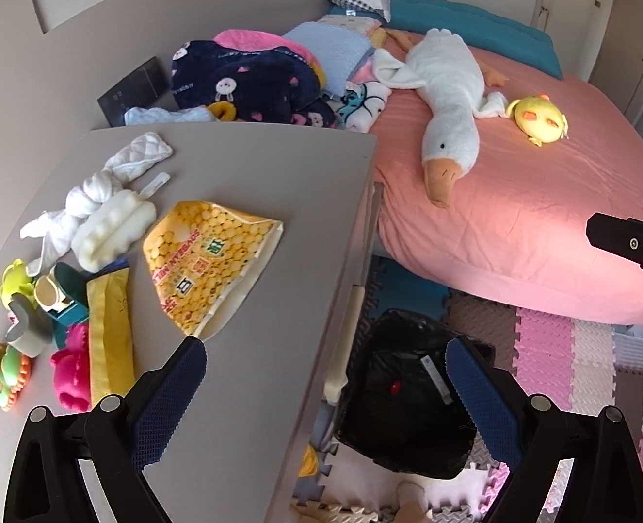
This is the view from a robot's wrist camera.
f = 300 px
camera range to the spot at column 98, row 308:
17.1 centimetres
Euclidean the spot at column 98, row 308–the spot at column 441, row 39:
116.0 centimetres
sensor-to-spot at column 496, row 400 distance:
6.7 centimetres
